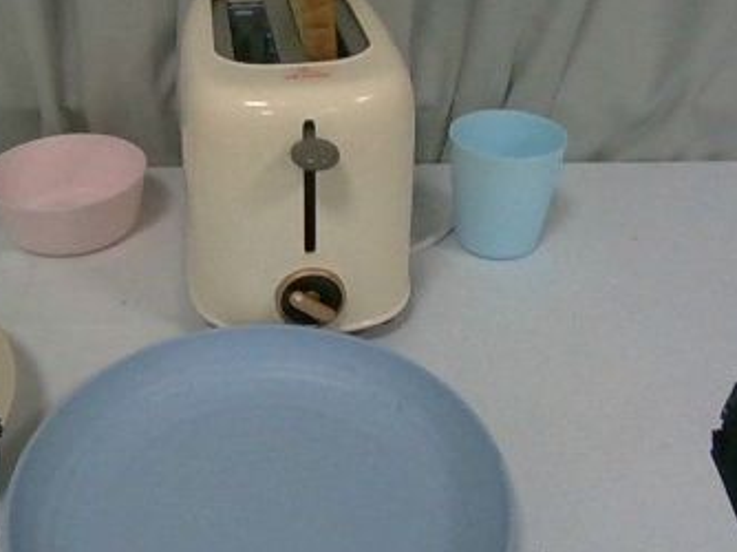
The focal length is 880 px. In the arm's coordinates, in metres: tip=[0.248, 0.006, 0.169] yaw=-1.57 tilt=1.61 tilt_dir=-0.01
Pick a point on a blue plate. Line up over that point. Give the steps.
Blue plate: at (261, 513)
Where the gripper would land: below the image
Error right in the image: about -0.010 m
Error up in the image: about 0.221 m
Image right, in the arm's axes = (cos(yaw), sin(yaw)) = (cos(-1.57), sin(-1.57)) = (0.001, -1.000)
Image up, in the arm's axes = (-sin(yaw), cos(yaw)) = (1.000, 0.001)
Move = error right * image right + error up * image up = -0.010 * (0.001, -1.000) + 0.221 * (1.000, 0.001) = (0.221, 0.010) m
New position = tip + move = (0.248, 0.006) + (0.221, 0.010) = (0.469, 0.016) m
Length of the move = sqrt(0.221^2 + 0.010^2) = 0.221 m
Lined up before the move (within 0.02 m)? 0.221 >= 0.02, so no
